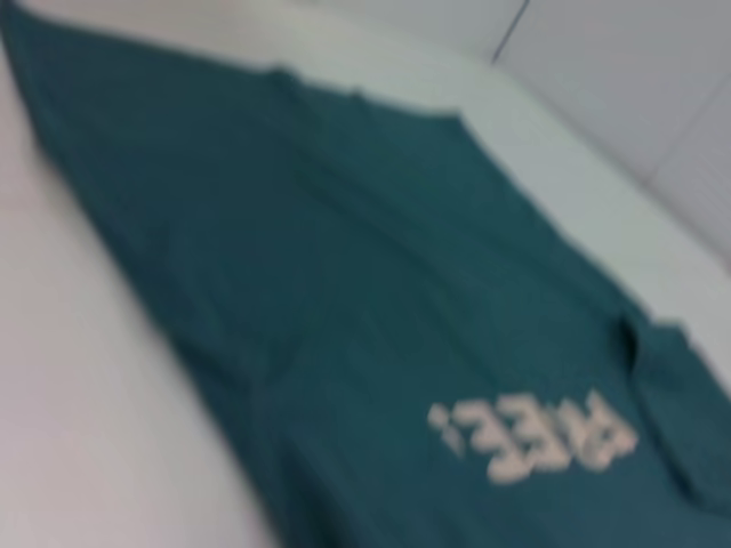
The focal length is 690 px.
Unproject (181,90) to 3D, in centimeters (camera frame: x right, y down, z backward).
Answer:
(-15.4, -16.3, -60.6)

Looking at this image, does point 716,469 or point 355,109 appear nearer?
point 716,469

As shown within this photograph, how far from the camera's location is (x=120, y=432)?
0.315 metres

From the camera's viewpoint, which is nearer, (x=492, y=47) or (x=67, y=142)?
(x=67, y=142)

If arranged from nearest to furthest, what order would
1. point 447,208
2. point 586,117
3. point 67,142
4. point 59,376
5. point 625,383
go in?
1. point 59,376
2. point 67,142
3. point 625,383
4. point 447,208
5. point 586,117

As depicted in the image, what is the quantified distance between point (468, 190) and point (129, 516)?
520 mm

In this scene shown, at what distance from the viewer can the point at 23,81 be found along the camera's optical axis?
1.655ft

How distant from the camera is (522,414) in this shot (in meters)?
0.453

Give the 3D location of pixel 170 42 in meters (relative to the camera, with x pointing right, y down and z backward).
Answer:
(-0.183, -0.231, -0.685)

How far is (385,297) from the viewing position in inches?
19.41

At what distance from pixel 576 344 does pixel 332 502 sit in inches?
12.04

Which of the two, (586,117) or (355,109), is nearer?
(355,109)

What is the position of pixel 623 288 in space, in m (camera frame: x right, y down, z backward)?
(0.256, 0.009, -0.680)

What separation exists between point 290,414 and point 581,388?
0.248 m

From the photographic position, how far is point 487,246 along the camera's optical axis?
63.4 cm

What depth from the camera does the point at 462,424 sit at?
16.47 inches

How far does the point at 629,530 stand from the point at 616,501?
0.063ft

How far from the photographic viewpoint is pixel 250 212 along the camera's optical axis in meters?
0.503

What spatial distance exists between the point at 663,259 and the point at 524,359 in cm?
40.8

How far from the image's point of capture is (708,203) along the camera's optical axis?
0.966 m

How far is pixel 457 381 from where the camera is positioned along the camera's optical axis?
0.450 m

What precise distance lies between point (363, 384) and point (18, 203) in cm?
22.4

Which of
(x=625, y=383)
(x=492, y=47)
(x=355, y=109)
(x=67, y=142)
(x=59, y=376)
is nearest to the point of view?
(x=59, y=376)
